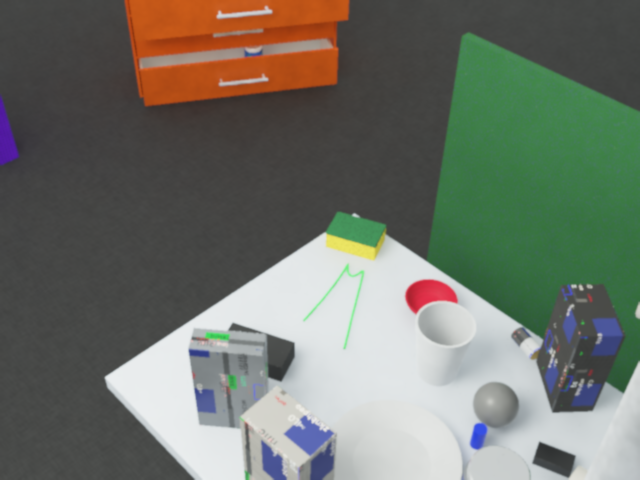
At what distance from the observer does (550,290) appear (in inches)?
64.64

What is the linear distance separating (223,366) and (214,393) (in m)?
0.07

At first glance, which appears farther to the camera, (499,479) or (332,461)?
(332,461)

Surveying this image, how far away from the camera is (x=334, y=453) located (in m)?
1.01

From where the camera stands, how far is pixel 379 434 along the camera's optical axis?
1.16m

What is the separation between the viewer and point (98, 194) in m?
2.47

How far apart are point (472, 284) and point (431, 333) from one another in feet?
1.97

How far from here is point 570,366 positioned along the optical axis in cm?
112.1

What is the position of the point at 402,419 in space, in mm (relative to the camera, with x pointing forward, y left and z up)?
(1174, -121, -262)

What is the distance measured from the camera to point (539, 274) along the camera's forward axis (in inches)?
64.67

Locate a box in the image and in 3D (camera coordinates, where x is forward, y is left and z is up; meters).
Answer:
(227,374), at (1.080, 0.124, -0.181)

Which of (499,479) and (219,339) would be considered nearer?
(499,479)

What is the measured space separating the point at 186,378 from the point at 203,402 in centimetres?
11.1

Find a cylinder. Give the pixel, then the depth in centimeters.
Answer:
(478,436), 112.8 centimeters

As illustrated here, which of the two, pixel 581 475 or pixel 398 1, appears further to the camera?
pixel 398 1

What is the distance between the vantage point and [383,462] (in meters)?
1.13

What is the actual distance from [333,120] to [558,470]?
184.3 centimetres

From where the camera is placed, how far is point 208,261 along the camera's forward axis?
7.453 feet

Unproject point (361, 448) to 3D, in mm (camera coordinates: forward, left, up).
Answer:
(1144, -59, -297)
